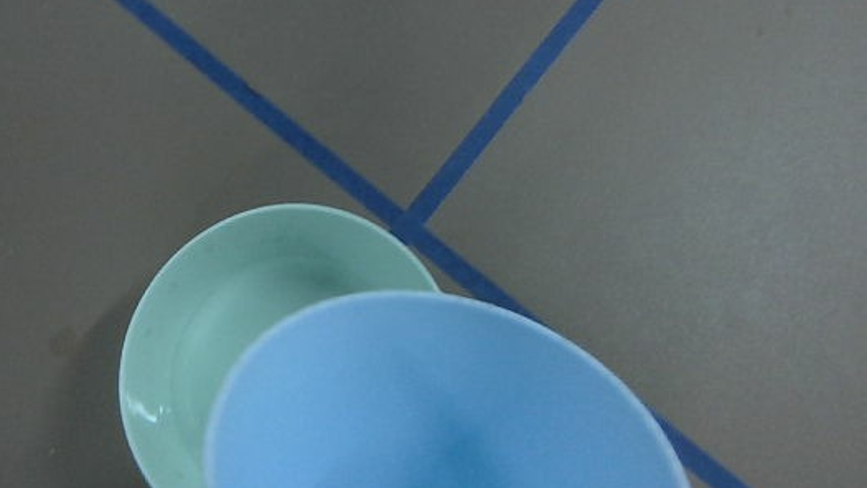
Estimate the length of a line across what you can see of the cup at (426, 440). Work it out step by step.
True size ~ 8.4 cm
Endpoints: (206, 440), (666, 440)
Size in pixels = 666 - 206 = 460 px
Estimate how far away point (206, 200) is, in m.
0.333
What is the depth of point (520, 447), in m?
0.156
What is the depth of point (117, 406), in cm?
30.4
